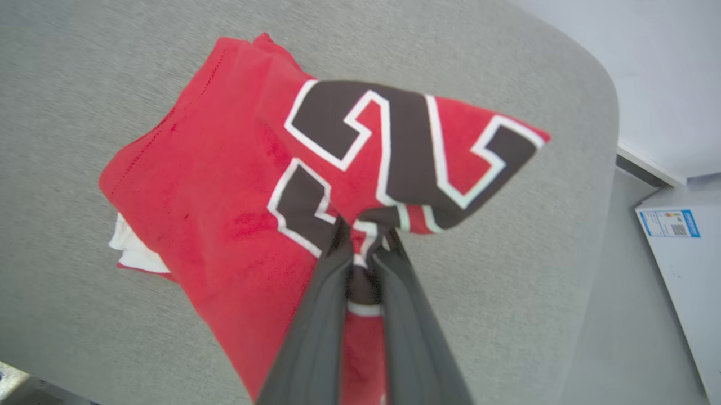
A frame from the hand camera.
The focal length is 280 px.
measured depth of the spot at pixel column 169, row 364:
19.3 centimeters
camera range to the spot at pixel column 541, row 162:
25.3 centimeters
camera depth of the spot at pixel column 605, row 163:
27.4 centimeters
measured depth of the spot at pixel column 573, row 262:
24.7 centimeters
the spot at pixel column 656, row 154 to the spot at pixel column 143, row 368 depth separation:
41.5 centimeters
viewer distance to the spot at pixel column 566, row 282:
24.3 centimeters
